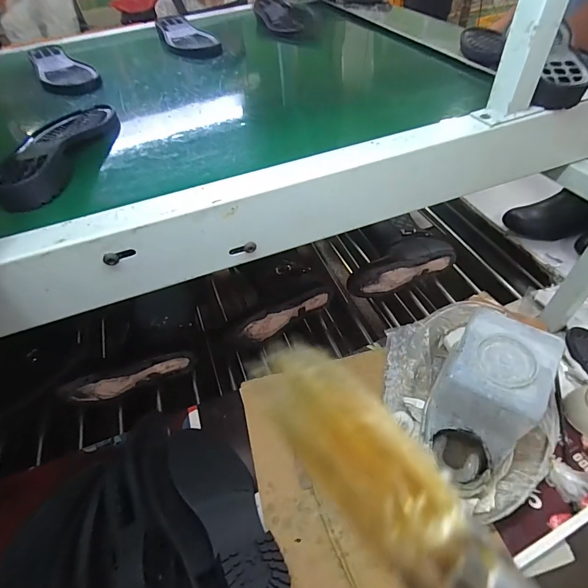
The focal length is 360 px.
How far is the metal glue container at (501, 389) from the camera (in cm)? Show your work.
Edge pixels: (546, 331), (486, 467)
Real size ~ 18.0 cm
Apparent size = sqrt((546 - 486)**2 + (467 - 331)**2) = 149 px
Distance from the camera = focal length * real size / apparent size = 360 * 18.0 / 149 = 43.5 cm
